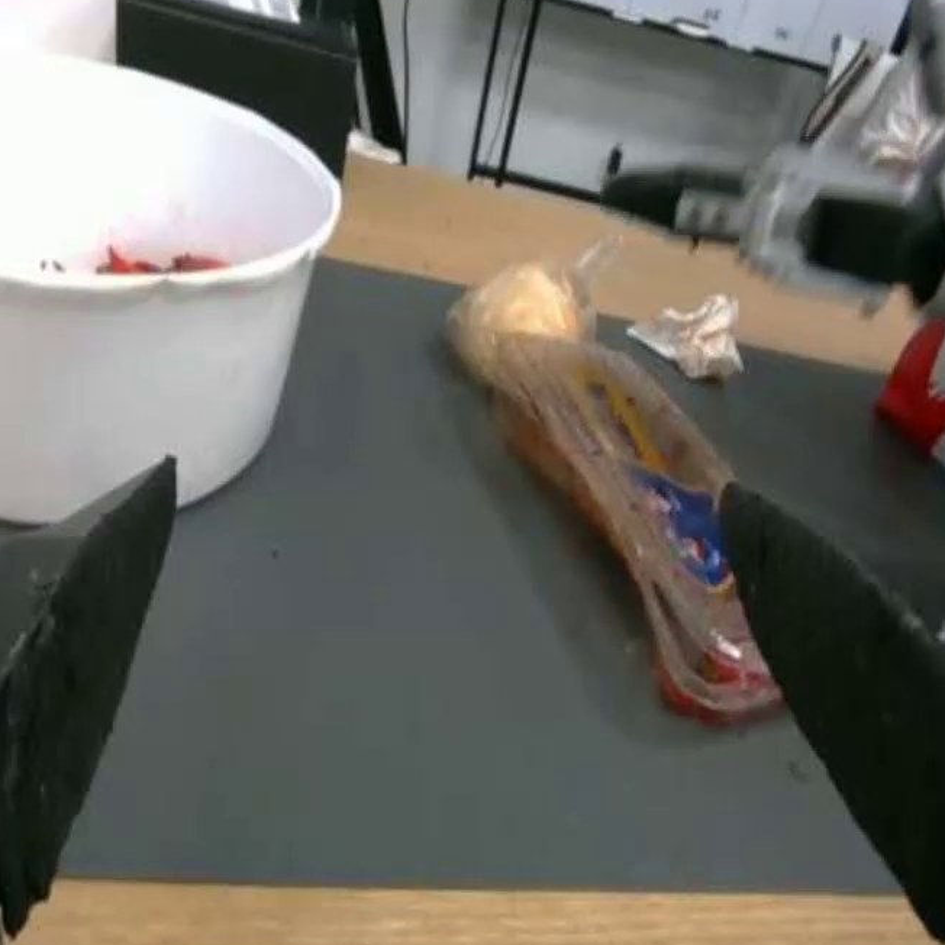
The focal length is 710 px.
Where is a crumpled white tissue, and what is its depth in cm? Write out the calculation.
Position in the image: (694, 334)
Endpoints: (639, 342), (735, 335)
Size in the image = √((735 - 639)² + (342 - 335)²) = 96 px
Real size ≈ 6.9 cm
Depth = focal length · real size / size in the image = 710 · 6.9 / 96 = 51.0 cm
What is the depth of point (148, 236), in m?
0.403
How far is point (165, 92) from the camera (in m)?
0.388
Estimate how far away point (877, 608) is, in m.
0.085
